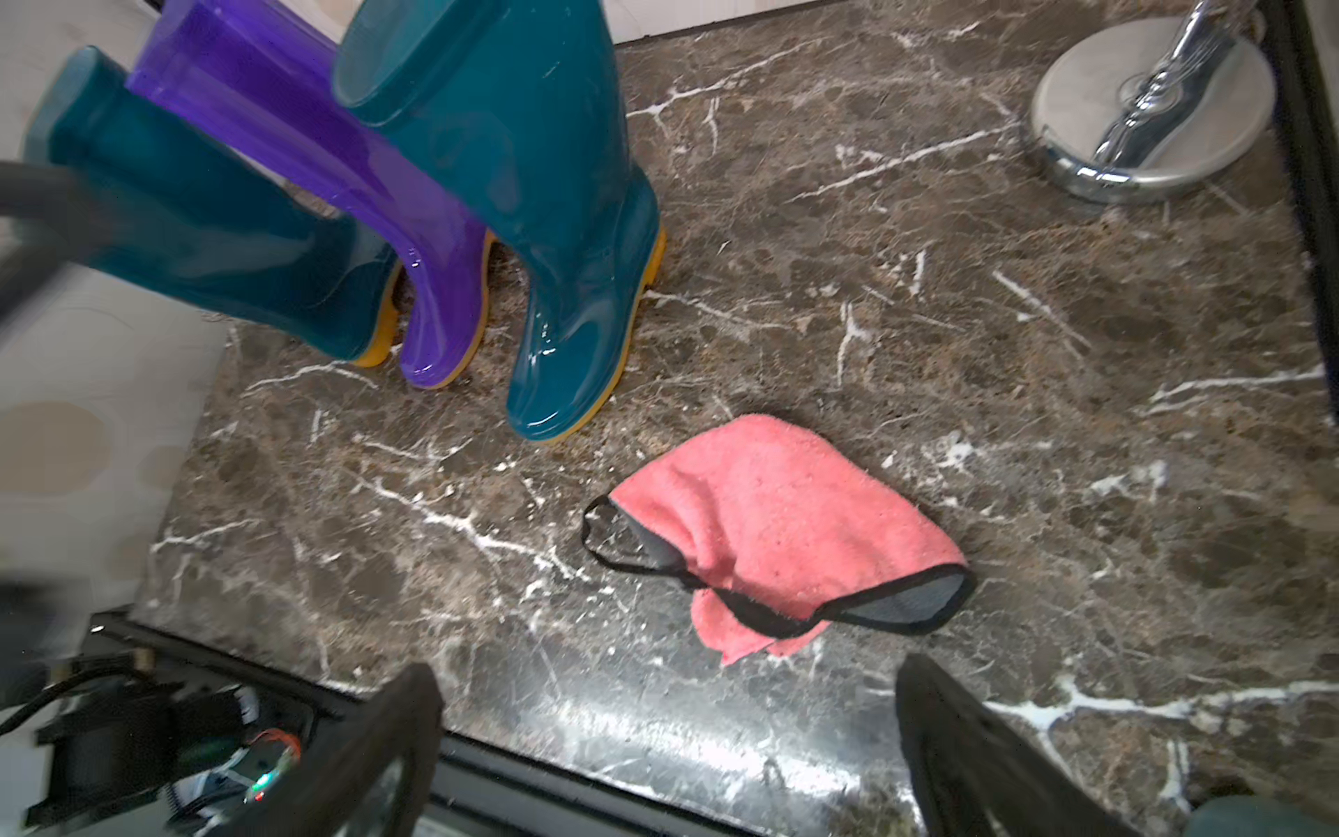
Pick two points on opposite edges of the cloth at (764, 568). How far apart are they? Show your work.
True span ≈ 16.5 cm
Edges: (703, 642), (852, 464)
Span in pixels = √((852 - 703)² + (642 - 464)²) = 232 px
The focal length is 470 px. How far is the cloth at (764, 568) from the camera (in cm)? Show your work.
Distance = focal length · true span / span in pixels = 470 · 16.5 / 232 = 33.4 cm
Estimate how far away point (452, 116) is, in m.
0.237
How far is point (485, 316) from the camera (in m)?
0.512
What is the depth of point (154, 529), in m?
0.634
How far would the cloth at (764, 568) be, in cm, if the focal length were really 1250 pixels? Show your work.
Distance = focal length · true span / span in pixels = 1250 · 16.5 / 232 = 88.9 cm
